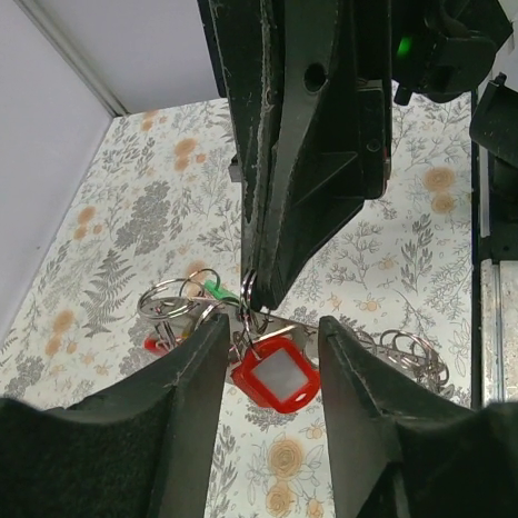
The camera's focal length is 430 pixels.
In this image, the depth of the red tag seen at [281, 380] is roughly 161 millimetres.
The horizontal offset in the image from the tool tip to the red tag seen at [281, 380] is 5 millimetres right.
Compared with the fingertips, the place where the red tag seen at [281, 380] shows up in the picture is lower.
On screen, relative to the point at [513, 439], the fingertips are higher.
